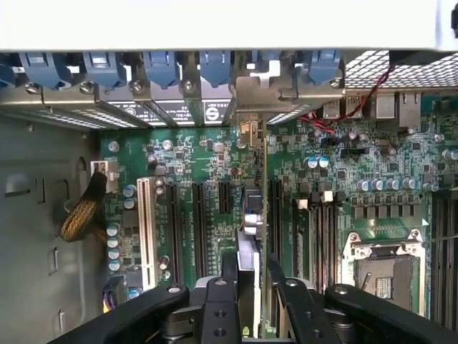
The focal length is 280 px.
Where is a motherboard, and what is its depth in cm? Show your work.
Pixel: (352, 213)
Edge pixels: (104, 206), (451, 206)
Size in pixels = 451 - 104 = 347 px
Real size: about 28.7 cm
Depth = focal length * real size / size in pixels = 280 * 28.7 / 347 = 23.2 cm
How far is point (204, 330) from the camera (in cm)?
7.6
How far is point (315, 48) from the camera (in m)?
0.075
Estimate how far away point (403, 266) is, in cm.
24.0
